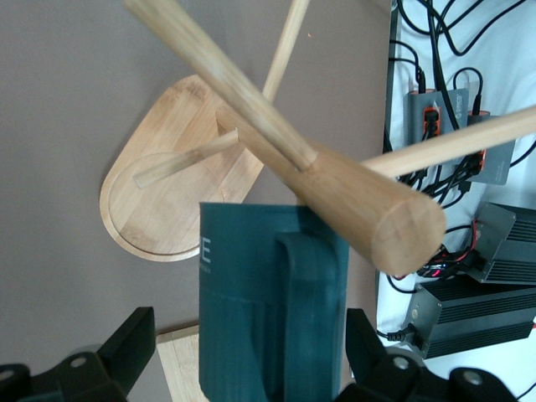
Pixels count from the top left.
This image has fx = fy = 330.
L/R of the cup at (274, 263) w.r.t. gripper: right
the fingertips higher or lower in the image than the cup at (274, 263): lower
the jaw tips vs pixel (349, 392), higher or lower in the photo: higher
